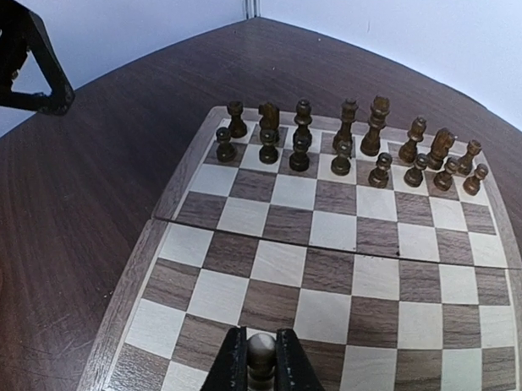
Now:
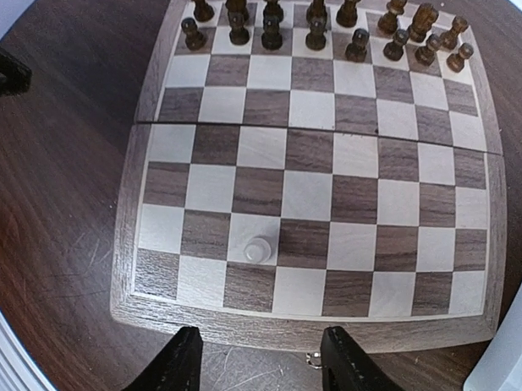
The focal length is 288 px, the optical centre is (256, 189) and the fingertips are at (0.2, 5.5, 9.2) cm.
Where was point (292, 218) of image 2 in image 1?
[304, 338]
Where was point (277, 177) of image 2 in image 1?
[292, 295]
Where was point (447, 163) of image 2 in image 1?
[469, 282]
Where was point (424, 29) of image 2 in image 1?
[441, 155]
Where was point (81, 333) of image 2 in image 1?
out of view
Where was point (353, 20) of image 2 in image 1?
[376, 149]
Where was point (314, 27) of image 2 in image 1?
[341, 150]
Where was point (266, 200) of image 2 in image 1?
[277, 317]
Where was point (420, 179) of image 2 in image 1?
[443, 300]
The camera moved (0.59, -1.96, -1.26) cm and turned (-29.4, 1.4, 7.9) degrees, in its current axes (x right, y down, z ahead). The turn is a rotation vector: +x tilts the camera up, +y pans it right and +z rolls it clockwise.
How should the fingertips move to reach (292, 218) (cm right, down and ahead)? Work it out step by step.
In image 1: (304, 338)
Lens distortion: too large to triangulate
Estimated depth ≈ 17.4 cm
Right of the camera = (x − centre x) × depth / focal length = (292 − 256) × 17.4 / 288 = 2.2 cm
Down from the camera = (y − centre y) × depth / focal length = (218 − 189) × 17.4 / 288 = 1.8 cm
Offset = (right, down, depth) − fingertips = (2.2, 1.8, 17.4) − (0.2, 5.5, 9.2) = (2.0, -3.7, 8.2) cm
Would closing now pinch that exact spot? no
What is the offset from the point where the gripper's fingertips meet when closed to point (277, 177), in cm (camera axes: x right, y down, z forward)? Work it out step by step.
In image 1: (292, 295)
Lens distortion: too large to triangulate
Estimated depth ≈ 17.9 cm
Right of the camera = (x − centre x) × depth / focal length = (277 − 256) × 17.9 / 288 = 1.3 cm
Down from the camera = (y − centre y) × depth / focal length = (177 − 189) × 17.9 / 288 = -0.7 cm
Offset = (right, down, depth) − fingertips = (1.3, -0.7, 17.9) − (0.2, 5.5, 9.2) = (1.1, -6.2, 8.7) cm
Would closing now pinch that exact spot? no
